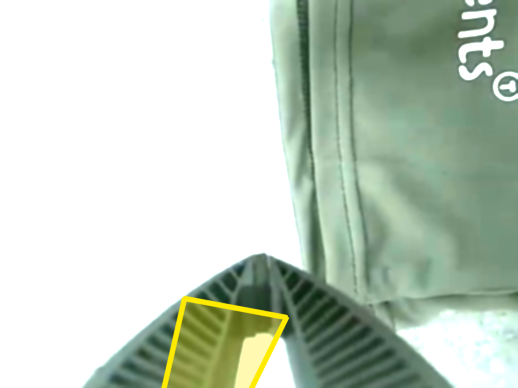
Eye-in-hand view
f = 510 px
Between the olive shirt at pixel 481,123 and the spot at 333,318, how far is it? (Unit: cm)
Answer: ~14.1 cm.
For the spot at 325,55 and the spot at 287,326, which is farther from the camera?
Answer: The spot at 325,55.
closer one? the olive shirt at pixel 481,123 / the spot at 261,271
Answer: The spot at 261,271.
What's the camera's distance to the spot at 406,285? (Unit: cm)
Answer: ~20.8 cm.
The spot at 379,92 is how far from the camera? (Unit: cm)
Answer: ~21.1 cm.
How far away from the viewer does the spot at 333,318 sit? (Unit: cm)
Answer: ~10.5 cm.
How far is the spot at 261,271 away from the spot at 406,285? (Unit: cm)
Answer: ~10.3 cm.
